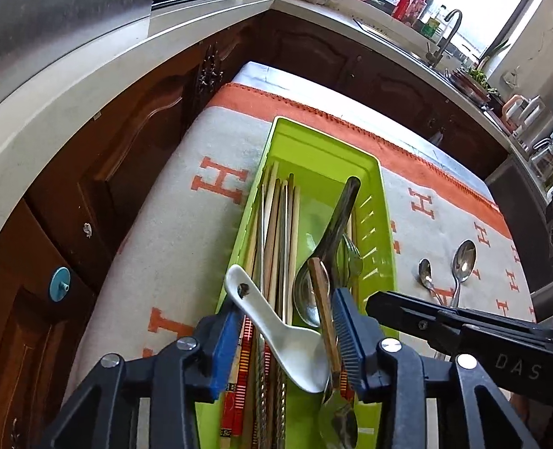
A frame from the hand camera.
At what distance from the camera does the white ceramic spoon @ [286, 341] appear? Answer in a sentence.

Seen from the camera, the white ceramic spoon @ [286, 341] lies at a depth of 132 millimeters.

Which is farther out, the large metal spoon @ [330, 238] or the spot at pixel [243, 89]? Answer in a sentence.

Of the large metal spoon @ [330, 238] and the spot at pixel [243, 89], the one farther from the camera is the spot at pixel [243, 89].

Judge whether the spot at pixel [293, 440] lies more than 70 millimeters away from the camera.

yes

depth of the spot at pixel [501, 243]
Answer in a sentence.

The spot at pixel [501, 243] has a depth from the camera of 384 millimeters.

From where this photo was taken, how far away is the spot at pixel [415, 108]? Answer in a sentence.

The image puts the spot at pixel [415, 108] at a depth of 776 millimeters.

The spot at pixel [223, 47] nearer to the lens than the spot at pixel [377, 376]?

no

